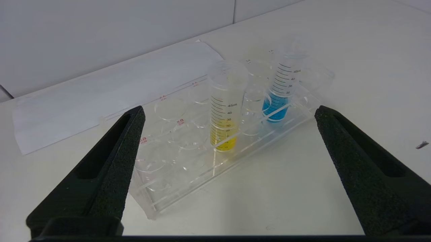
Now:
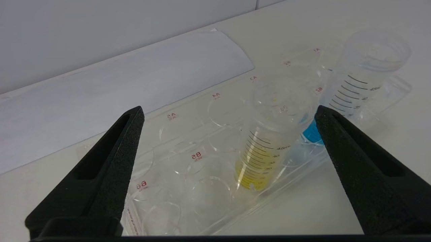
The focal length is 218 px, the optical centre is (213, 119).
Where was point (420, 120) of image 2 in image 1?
[359, 105]
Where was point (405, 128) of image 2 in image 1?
[347, 111]
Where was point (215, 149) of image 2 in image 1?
[198, 129]
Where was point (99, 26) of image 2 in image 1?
[104, 38]
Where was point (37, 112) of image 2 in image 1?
[55, 106]
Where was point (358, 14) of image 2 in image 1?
[317, 26]
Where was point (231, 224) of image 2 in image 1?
[210, 181]
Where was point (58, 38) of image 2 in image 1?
[72, 48]
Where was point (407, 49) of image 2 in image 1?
[354, 52]
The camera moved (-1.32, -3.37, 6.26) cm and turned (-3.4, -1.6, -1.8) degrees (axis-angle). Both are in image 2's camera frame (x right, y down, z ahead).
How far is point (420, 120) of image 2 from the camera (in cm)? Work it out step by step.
Match in image 1: (359, 105)
Lens distortion: small
With the camera's turn undone = (359, 105) rotated by (3.4, 1.6, 1.8) degrees = (369, 96)
Shift in x = 369 − 420 = -51 px
Pixels from centre = 369 − 213 = 156 px
Depth = (focal length × move right − pixels from centre × move ahead) ÷ shift = (218 × (-1.32) − 156 × 6.26) ÷ (-51) = (-287.76 − 976.56) ÷ (-51) = -1264.32 ÷ (-51) = 24.8 cm
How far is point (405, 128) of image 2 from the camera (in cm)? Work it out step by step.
Match in image 1: (347, 111)
Lens distortion: small
With the camera's turn undone = (347, 111) rotated by (3.4, 1.6, 1.8) degrees = (356, 102)
Shift in x = 356 − 405 = -49 px
Pixels from centre = 356 − 213 = 143 px
Depth = (focal length × move right − pixels from centre × move ahead) ÷ shift = (218 × (-1.32) − 143 × 6.26) ÷ (-49) = (-287.76 − 895.18) ÷ (-49) = -1182.94 ÷ (-49) = 24.1 cm
